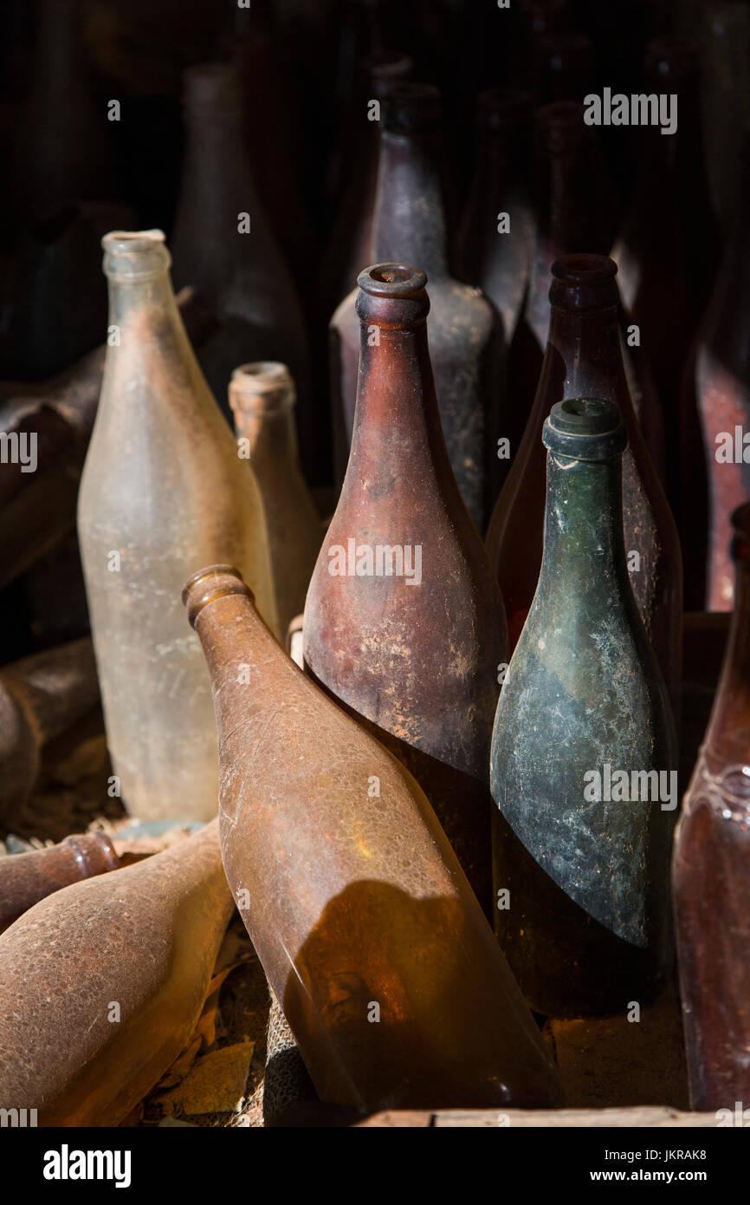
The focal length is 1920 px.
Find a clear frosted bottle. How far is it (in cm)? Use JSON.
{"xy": [160, 539], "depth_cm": 96.6}
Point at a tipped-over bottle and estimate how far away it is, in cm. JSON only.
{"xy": [352, 889], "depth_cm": 72.9}
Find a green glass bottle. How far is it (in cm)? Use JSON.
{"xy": [583, 751], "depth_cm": 75.8}
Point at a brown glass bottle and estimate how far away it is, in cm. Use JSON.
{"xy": [416, 587], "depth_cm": 80.1}
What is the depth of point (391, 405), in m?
0.780
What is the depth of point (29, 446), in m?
1.093
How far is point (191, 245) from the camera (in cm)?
120.5
